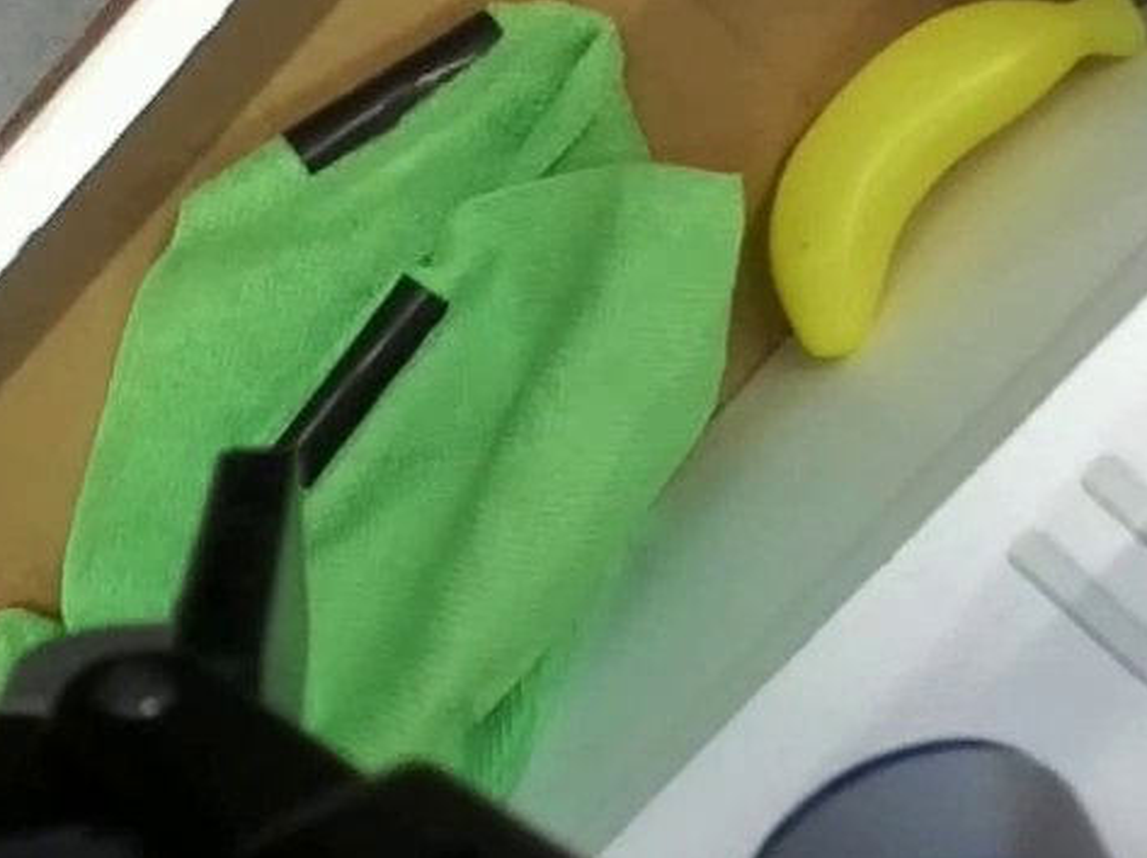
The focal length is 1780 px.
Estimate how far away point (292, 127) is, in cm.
36.3
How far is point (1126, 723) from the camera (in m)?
0.33
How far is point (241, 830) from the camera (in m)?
0.10
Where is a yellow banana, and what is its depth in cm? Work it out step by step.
Pixel: (983, 61)
Edges: (779, 292), (1055, 2)
Span in the image = √((1055 − 779)² + (292 − 2)²) = 400 px
Actual span ≈ 8.2 cm
Depth = focal length × actual span ÷ span in the image = 1780 × 8.2 ÷ 400 = 36.5 cm
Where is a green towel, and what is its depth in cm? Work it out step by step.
Pixel: (508, 202)
Edges: (141, 290), (640, 517)
Span in the image = √((640 − 141)² + (517 − 290)²) = 548 px
Actual span ≈ 11.2 cm
Depth = focal length × actual span ÷ span in the image = 1780 × 11.2 ÷ 548 = 36.4 cm
